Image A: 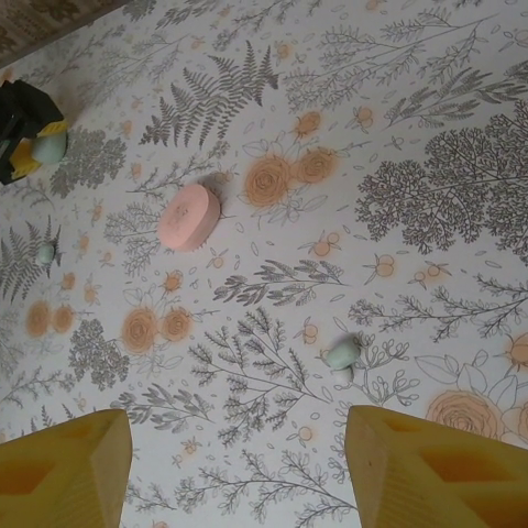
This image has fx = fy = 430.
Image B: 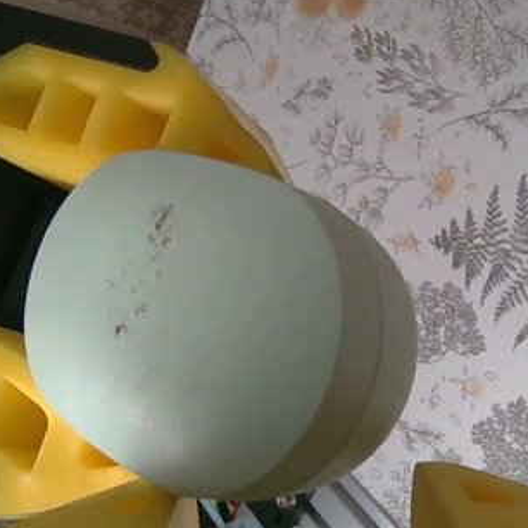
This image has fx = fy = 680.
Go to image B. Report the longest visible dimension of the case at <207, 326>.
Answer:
2.2 inches
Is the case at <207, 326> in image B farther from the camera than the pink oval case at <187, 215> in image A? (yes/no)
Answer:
No
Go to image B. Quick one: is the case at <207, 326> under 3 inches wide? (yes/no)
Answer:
Yes
